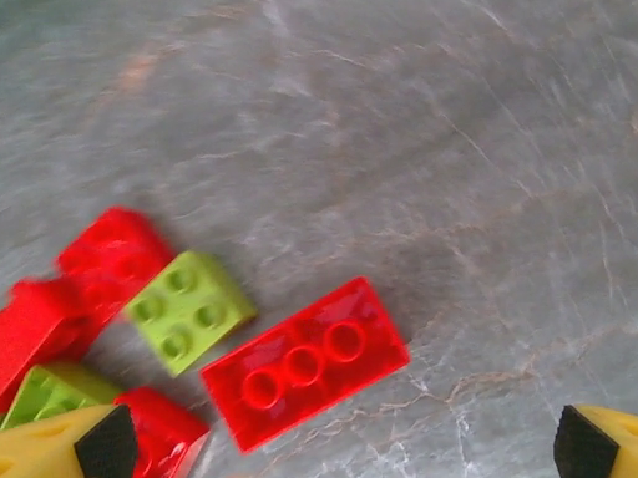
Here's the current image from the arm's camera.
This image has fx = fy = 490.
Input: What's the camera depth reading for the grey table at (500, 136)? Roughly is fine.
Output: Around 17 centimeters
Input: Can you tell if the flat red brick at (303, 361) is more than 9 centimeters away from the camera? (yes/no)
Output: Yes
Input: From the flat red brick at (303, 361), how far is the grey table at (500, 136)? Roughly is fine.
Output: Around 11 centimeters
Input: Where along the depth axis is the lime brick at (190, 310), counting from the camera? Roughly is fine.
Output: Around 17 centimeters
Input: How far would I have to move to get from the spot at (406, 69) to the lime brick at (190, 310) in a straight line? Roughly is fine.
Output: Around 12 centimeters
